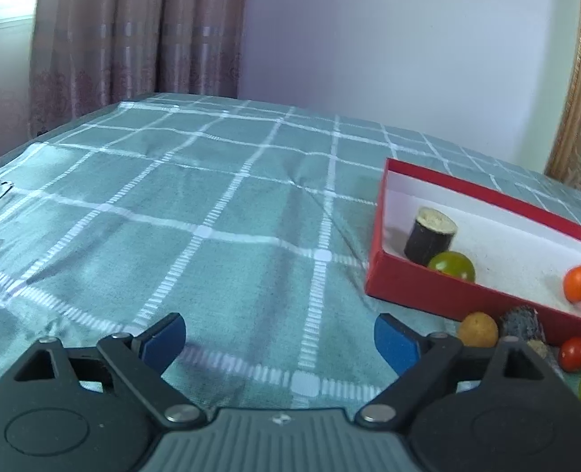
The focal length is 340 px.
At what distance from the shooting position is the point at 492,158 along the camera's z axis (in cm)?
61.4

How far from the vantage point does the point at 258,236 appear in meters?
0.24

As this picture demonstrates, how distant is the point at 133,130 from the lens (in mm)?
406

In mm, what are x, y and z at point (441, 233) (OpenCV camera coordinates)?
(107, -2, 220)

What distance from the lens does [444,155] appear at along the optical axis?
52.8cm

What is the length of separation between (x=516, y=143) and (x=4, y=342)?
1.30 metres

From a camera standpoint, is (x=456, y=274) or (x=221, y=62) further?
(x=221, y=62)

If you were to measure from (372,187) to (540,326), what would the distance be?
9.11 inches

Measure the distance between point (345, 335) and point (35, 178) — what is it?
32.7 cm

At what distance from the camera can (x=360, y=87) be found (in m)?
1.09

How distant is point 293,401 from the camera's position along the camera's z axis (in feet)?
0.45

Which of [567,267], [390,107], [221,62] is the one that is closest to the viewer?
[567,267]

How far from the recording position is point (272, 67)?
1176 mm

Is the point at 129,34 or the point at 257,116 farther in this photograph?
the point at 129,34

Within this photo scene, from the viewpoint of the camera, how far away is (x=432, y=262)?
203 millimetres

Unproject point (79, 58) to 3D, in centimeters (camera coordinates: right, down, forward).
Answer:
(-54.0, -46.0, 64.4)

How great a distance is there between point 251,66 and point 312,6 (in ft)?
1.16

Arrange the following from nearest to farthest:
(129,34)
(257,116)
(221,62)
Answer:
(257,116) < (129,34) < (221,62)

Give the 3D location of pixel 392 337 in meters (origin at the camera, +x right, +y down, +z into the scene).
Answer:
(0.039, 0.039, 0.120)

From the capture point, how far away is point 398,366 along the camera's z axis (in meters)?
0.11

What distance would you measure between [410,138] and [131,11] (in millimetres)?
742

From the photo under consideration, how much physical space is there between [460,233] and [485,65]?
95.2cm

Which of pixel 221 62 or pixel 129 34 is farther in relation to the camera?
pixel 221 62
